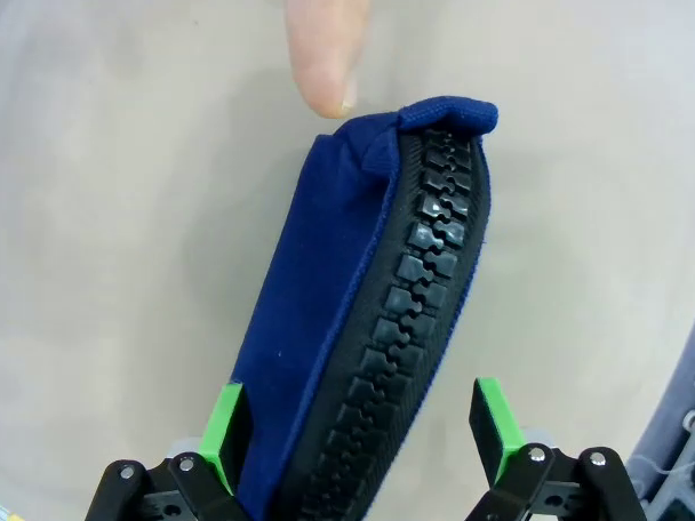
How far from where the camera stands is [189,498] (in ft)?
0.266

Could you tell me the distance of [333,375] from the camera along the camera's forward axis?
0.323 feet

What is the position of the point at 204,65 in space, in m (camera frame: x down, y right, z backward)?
(-0.089, -0.065, -0.168)

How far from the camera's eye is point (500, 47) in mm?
170

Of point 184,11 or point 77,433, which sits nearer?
point 184,11

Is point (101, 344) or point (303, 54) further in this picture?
point (101, 344)

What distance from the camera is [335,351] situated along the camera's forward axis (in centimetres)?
9.9

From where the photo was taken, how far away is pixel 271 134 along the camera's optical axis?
0.574 feet

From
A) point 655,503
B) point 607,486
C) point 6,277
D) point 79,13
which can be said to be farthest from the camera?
point 655,503

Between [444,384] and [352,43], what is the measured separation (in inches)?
6.64

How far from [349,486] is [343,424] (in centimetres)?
2.0

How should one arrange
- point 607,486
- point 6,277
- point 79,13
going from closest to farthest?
point 607,486, point 79,13, point 6,277

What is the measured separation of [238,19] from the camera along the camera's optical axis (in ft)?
0.539

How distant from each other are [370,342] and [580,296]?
15.3cm

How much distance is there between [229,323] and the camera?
19.0cm

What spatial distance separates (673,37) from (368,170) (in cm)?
22.6

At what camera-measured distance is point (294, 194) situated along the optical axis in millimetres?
177

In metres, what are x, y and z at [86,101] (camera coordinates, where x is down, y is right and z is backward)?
(-0.080, -0.129, -0.167)

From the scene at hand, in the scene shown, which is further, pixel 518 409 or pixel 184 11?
pixel 518 409

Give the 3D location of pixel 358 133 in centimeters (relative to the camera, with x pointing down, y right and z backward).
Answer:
(-4.1, 0.3, -13.1)

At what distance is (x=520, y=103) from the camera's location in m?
0.176

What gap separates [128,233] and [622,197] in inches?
9.87

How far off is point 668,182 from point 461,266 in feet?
0.600
